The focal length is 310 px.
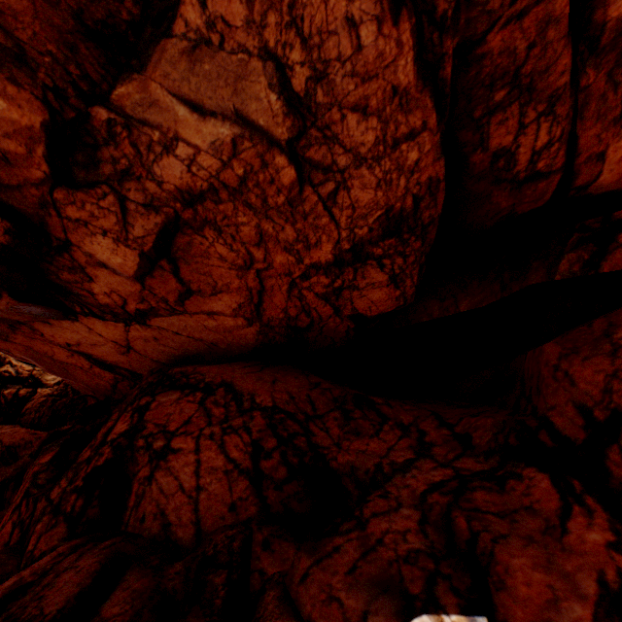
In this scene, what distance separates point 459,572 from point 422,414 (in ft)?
8.19

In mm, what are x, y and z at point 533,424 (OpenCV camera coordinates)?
(3261, 1662, 4566)

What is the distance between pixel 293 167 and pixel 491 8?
3560mm

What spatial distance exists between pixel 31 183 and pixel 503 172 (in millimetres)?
9028

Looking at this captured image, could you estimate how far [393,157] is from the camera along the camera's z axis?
17.5 ft

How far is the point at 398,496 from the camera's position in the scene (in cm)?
457

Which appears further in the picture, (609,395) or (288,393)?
(288,393)

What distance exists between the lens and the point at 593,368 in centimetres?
402

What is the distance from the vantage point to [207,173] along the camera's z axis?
566 centimetres

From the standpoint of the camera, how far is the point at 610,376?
3.81 m

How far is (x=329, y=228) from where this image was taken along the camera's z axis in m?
6.25

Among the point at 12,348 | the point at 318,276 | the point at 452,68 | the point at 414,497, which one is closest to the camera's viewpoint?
the point at 414,497

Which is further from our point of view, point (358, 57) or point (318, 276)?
point (318, 276)

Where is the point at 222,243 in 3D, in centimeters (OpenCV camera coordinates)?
(-185, -140, 645)

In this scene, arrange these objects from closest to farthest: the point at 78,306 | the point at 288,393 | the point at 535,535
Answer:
the point at 535,535 → the point at 288,393 → the point at 78,306

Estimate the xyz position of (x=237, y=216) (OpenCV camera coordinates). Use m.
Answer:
(-1.44, -1.86, 6.11)

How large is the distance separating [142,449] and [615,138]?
1045 centimetres

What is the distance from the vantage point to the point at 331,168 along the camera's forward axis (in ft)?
18.5

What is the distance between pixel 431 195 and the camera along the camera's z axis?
584 centimetres

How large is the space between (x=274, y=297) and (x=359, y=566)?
17.1 feet

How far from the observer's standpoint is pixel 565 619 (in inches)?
120

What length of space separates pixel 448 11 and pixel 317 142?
2510mm

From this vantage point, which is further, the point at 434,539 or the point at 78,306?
the point at 78,306
